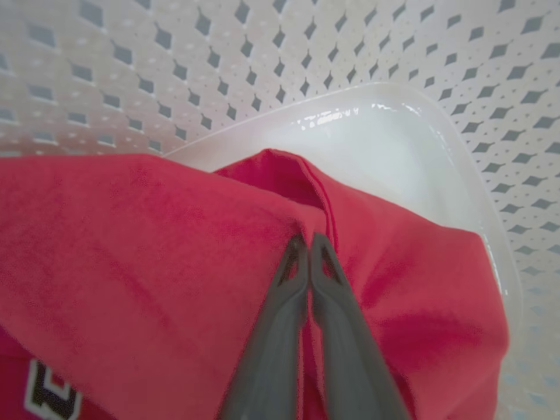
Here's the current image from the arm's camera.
point-to-point distance the spot at pixel (128, 73)–the spot at pixel (169, 53) (millimetres):
13
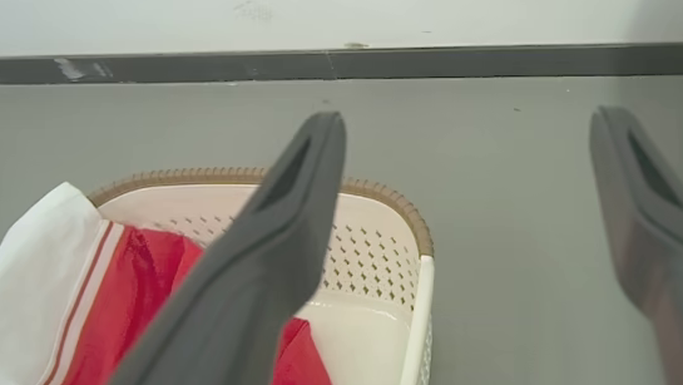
point-to-point distance the spot at pixel (266, 131)–the spot at pixel (539, 15) (millimetres):
318
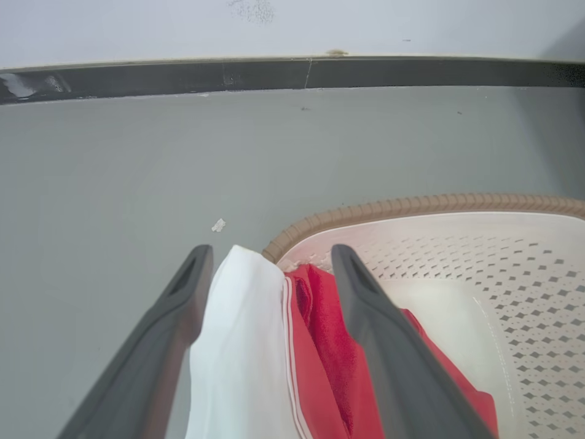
point-to-point distance the small white scrap at (219, 225)–the pale wall at (280, 23) (millimetres):
225
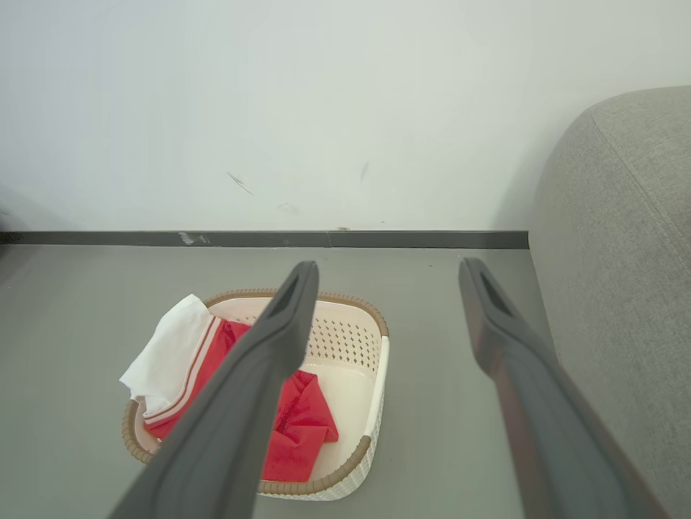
point-to-point distance the seat at (628, 324)–the spot at pixel (225, 244) (millimetres):
747
